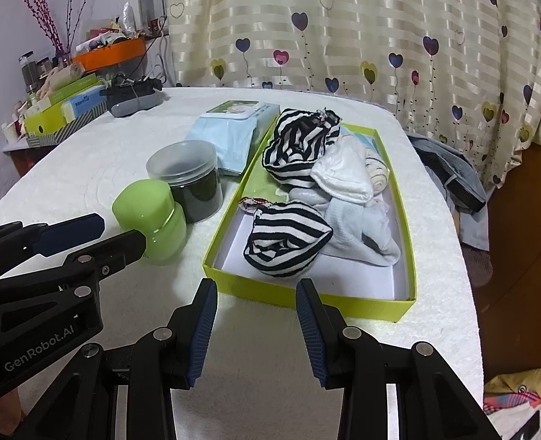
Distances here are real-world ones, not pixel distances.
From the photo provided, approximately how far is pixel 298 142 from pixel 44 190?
0.41m

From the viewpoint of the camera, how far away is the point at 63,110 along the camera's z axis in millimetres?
479

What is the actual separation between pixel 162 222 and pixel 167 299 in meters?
0.06

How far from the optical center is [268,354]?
152 millimetres

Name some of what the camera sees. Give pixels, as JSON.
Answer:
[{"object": "box", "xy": [406, 219]}]

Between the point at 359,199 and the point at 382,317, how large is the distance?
0.292 feet

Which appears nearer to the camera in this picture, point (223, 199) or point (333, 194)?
point (333, 194)

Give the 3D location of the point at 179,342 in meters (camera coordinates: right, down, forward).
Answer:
(-0.029, 0.041, 0.072)

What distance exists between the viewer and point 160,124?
1.435ft

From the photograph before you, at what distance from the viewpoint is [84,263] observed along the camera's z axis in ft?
0.29

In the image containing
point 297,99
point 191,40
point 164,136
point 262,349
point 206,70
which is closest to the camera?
point 262,349

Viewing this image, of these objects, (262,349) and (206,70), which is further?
(206,70)

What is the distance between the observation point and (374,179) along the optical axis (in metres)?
0.24

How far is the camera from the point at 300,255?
16.8cm

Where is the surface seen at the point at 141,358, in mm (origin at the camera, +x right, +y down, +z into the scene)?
(-38, 42, 60)

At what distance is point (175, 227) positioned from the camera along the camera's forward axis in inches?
7.75

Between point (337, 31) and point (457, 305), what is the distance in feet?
2.38

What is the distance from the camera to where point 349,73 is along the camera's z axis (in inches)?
25.41
